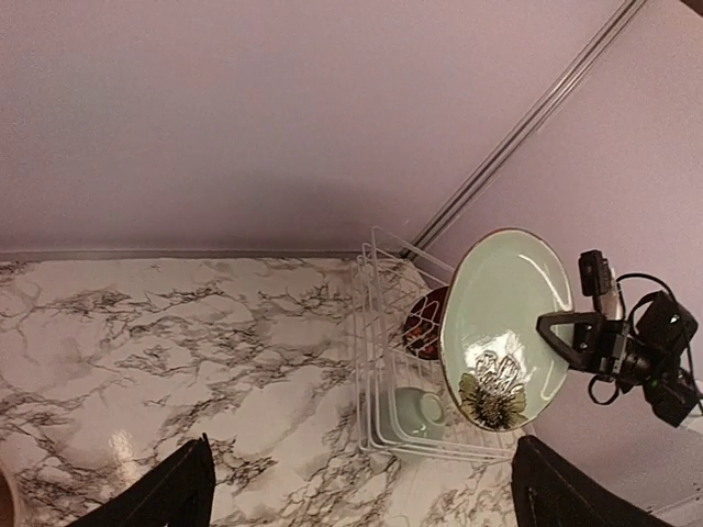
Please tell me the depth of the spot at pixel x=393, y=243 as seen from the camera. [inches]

roughly 34.9in

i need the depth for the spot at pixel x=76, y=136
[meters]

roughly 0.305m

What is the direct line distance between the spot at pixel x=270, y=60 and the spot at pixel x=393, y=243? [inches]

roughly 22.6in

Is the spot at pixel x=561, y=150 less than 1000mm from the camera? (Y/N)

Y

